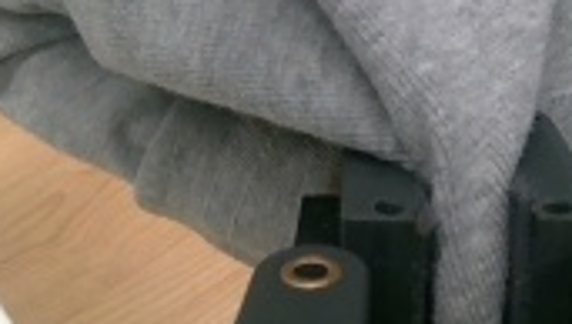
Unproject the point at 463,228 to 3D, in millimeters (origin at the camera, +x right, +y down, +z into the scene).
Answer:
(21, 8, 82)

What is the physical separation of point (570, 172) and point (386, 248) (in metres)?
0.025

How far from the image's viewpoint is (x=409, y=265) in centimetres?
7.8

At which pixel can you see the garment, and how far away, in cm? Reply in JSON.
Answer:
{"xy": [463, 51], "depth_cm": 8.6}

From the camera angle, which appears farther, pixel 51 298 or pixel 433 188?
pixel 51 298

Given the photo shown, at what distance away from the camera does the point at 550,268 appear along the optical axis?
0.076 m

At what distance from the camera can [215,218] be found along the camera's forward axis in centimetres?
12.4

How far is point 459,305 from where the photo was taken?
83 millimetres

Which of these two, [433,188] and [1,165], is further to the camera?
[1,165]

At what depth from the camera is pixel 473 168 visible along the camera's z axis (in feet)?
0.271

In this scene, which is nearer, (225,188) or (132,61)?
(132,61)

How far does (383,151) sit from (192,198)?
0.047 meters

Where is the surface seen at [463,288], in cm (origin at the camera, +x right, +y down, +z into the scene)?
(2.1, 1.5, 8.3)

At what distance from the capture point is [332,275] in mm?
72

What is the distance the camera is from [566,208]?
0.252 ft

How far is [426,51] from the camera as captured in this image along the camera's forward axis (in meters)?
0.084

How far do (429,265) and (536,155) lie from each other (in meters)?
0.019
